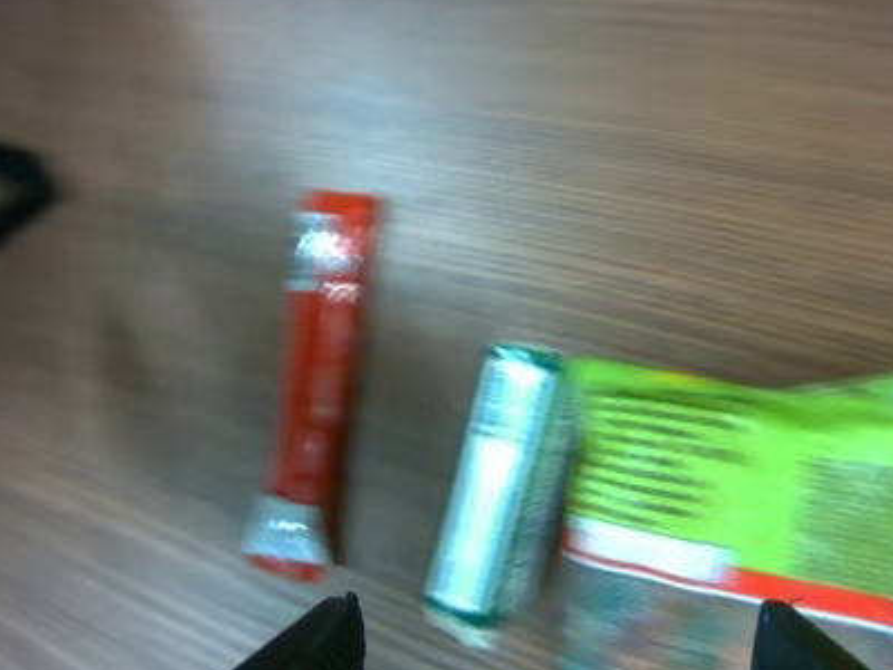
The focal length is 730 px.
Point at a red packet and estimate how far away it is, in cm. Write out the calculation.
Pixel: (291, 528)
Endpoints: (287, 576), (332, 192)
Size in pixels = sqrt((332 - 287)^2 + (576 - 192)^2) = 387 px
True size ≈ 15.4 cm
Distance from the camera = focal length * true size / size in pixels = 730 * 15.4 / 387 = 29.0 cm
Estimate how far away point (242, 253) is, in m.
0.31
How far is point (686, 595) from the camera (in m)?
0.23
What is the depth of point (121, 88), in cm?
33.0
